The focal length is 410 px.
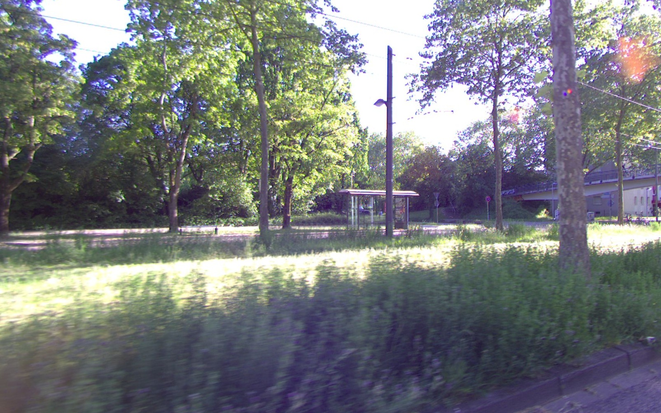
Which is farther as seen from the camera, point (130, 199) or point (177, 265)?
point (130, 199)

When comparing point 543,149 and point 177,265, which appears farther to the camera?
point 543,149

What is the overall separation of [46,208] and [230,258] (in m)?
24.4

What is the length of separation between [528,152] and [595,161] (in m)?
10.6

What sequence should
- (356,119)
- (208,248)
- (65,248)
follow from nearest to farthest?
1. (65,248)
2. (208,248)
3. (356,119)

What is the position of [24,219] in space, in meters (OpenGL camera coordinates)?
(-18.15, -0.74, -24.85)

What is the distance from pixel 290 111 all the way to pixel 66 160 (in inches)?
606

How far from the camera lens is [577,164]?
16.3 ft

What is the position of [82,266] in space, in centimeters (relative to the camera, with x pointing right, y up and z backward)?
(-528, -123, -888)

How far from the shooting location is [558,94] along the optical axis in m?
5.03

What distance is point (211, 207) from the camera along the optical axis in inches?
1234

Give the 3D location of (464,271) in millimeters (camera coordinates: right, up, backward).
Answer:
(1375, -634, -4095)

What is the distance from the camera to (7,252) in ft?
33.0

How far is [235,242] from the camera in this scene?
12.3 meters

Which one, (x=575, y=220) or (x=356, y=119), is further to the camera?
(x=356, y=119)

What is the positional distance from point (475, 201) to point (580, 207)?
188ft

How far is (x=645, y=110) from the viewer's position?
26649 millimetres

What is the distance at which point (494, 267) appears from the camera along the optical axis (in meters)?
4.42

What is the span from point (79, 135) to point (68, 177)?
7960 millimetres

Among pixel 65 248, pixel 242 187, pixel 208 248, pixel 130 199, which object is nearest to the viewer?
pixel 65 248

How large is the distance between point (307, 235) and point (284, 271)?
234 inches

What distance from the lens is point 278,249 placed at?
11993 millimetres

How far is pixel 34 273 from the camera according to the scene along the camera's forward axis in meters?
8.17
